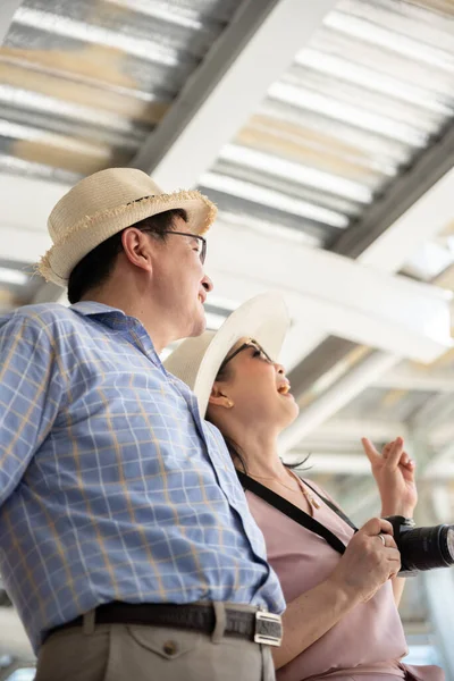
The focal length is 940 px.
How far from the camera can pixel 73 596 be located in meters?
1.45

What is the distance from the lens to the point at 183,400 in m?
1.82

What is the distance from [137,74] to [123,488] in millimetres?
2446

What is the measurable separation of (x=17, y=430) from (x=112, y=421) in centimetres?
17

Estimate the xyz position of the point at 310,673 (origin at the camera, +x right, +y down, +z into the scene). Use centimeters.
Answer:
(18, 73, 206)

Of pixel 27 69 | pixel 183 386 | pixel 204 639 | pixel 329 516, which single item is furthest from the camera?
pixel 27 69

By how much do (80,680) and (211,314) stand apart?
12.5ft

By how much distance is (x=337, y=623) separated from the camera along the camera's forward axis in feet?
6.99

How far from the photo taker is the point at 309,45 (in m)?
3.65

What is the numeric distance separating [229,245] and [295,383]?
5.95 ft

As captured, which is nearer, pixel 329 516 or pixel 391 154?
pixel 329 516

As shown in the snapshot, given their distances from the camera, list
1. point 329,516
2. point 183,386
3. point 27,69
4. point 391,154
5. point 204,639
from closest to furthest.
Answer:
1. point 204,639
2. point 183,386
3. point 329,516
4. point 27,69
5. point 391,154

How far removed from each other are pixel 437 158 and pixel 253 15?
1.24 metres

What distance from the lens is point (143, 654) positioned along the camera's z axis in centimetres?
143

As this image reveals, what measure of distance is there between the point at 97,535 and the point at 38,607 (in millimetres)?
147

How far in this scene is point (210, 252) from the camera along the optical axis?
425cm

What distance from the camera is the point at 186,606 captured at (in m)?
1.48

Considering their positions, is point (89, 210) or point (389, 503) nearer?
point (89, 210)

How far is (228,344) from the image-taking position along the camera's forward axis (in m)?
2.67

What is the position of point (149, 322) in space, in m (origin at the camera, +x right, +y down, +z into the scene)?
(-0.17, -0.04, 2.02)

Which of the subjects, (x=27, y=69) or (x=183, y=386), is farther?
(x=27, y=69)

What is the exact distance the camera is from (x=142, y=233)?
2127mm

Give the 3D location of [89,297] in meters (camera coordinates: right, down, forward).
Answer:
(-0.30, -0.09, 2.06)
